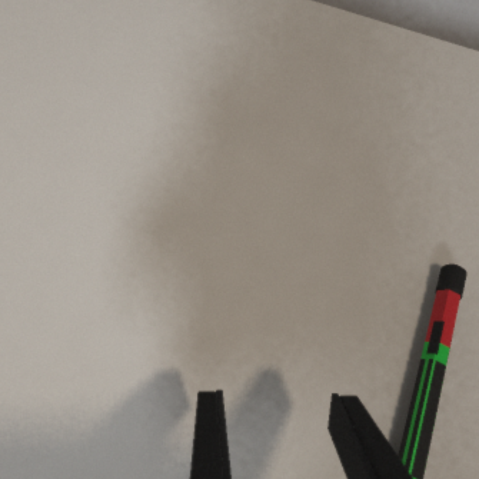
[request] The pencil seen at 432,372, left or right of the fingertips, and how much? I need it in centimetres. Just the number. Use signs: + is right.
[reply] 4.9
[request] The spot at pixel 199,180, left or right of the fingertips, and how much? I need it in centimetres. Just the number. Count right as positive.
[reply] -1.7
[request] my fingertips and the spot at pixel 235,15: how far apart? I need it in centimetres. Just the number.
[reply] 17.2
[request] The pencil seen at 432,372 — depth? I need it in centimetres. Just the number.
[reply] 14.8
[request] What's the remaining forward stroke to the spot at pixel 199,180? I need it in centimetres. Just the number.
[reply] 6.9
